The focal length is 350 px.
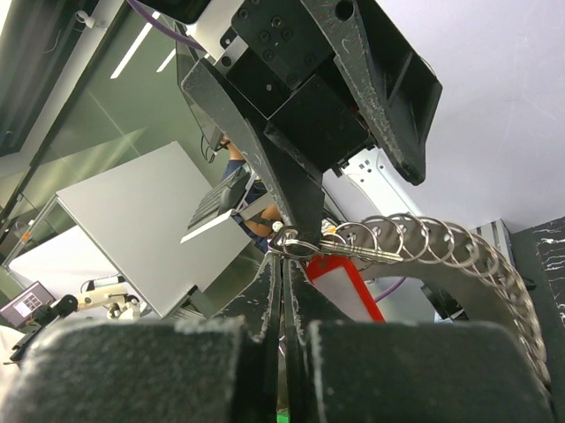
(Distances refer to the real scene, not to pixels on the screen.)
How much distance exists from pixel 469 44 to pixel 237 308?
67.5 centimetres

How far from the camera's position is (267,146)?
180 mm

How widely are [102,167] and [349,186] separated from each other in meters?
3.339

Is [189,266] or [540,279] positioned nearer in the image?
[540,279]

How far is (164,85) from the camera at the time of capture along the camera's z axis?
2678 millimetres

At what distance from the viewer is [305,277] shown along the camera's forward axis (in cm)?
11.3

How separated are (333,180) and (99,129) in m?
3.107

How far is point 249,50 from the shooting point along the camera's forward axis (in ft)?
0.645

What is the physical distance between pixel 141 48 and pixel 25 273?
1968 mm

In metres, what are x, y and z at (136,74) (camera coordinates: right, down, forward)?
(-1.193, -1.125, 2.736)

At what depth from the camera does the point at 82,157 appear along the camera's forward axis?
3495 millimetres

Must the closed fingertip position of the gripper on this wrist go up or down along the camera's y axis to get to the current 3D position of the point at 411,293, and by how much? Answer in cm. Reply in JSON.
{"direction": "down", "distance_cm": 13.6}

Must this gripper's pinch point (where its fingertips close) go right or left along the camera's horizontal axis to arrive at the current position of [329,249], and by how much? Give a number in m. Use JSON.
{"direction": "right", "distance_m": 0.021}

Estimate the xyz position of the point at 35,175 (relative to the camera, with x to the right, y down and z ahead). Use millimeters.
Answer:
(-2897, -457, 3958)

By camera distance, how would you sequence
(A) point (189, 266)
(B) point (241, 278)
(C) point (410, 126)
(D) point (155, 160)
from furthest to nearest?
(B) point (241, 278), (D) point (155, 160), (A) point (189, 266), (C) point (410, 126)

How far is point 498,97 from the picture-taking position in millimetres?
604

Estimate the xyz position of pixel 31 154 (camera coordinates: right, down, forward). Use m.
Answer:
(-2.704, -0.645, 3.629)

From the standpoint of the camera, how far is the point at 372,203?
0.503 m

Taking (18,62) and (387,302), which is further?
(18,62)

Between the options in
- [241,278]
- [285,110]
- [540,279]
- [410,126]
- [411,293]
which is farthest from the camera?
[241,278]

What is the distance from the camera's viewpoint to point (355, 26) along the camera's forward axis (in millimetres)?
143

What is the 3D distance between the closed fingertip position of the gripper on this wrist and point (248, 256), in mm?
2843

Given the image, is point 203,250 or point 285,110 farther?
point 203,250

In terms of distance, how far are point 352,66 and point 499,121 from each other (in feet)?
1.992

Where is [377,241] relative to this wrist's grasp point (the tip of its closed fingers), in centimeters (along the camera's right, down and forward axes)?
(4.5, -0.7, 1.3)

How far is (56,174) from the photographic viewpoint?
382.1cm

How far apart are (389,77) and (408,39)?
1.814 ft
